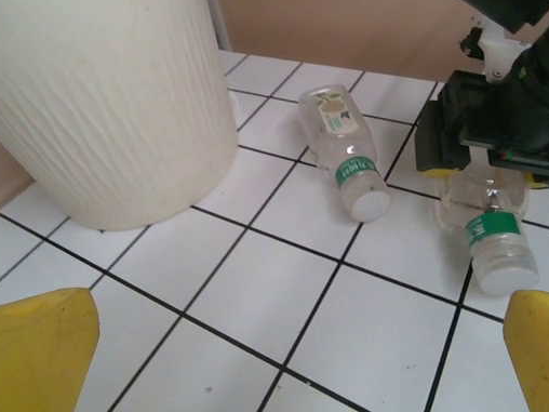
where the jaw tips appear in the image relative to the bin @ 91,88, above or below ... below
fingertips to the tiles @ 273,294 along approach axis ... 20cm
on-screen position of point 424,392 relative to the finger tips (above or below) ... below
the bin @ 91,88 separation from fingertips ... 29cm
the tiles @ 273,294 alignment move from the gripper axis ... 2cm to the left, 19cm down
